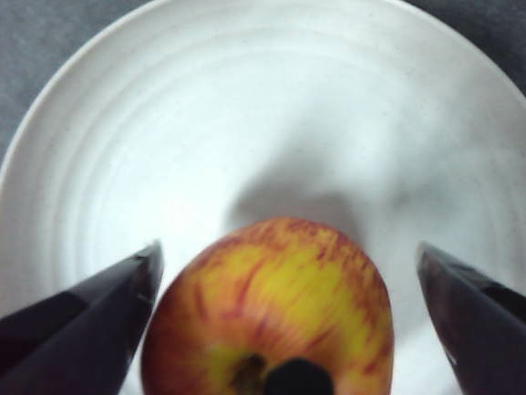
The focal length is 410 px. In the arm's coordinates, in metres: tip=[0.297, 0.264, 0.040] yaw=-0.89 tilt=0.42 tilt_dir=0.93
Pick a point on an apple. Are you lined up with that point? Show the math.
Apple: at (274, 314)
Spot straight below the gripper: (291, 254)
Offset right in the picture ≈ 0.001 m
Offset up in the picture ≈ -0.007 m
Picture right, in the arm's axes = (cos(yaw), sin(yaw)) = (cos(-0.89), sin(-0.89)) = (0.629, -0.777)
Picture up, in the arm's axes = (-sin(yaw), cos(yaw)) = (0.777, 0.629)
Move = offset right × picture right + offset up × picture up = 0.001 × (0.629, -0.777) + (-0.007) × (0.777, 0.629) = (-0.005, -0.005) m
New position = tip + move = (0.297, 0.264) + (-0.005, -0.005) = (0.292, 0.259) m
Distance to move = √((-0.005)² + (-0.005)²) = 0.007 m
Lined up (within 0.02 m)? 0.007 < 0.02, so yes
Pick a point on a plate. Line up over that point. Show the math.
Plate: at (284, 121)
Spot straight below the gripper: (291, 254)
Offset right in the picture ≈ -0.006 m
Offset up in the picture ≈ 0.047 m
Picture right, in the arm's axes = (cos(yaw), sin(yaw)) = (cos(-0.89), sin(-0.89)) = (0.629, -0.777)
Picture up, in the arm's axes = (-sin(yaw), cos(yaw)) = (0.777, 0.629)
Move = offset right × picture right + offset up × picture up = -0.006 × (0.629, -0.777) + 0.047 × (0.777, 0.629) = (0.033, 0.034) m
New position = tip + move = (0.297, 0.264) + (0.033, 0.034) = (0.330, 0.298) m
Distance to move = √(0.033² + 0.034²) = 0.047 m
Lined up already (within 0.02 m)? 0.047 ≥ 0.02, so no
